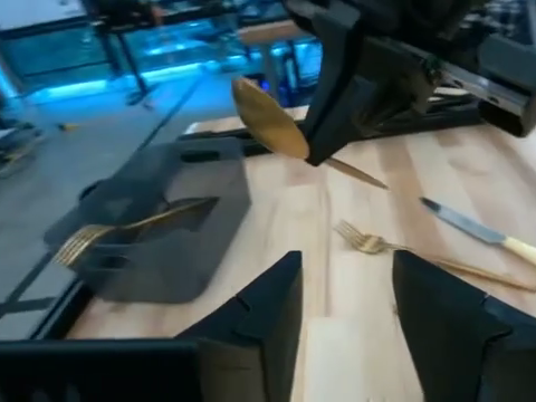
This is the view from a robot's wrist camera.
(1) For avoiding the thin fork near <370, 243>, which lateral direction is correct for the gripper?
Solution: Left
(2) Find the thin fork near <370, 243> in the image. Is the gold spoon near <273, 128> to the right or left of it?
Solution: Left
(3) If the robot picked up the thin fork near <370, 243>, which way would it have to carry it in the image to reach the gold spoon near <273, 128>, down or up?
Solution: Up
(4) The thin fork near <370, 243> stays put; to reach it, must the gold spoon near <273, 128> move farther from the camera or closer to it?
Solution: Farther
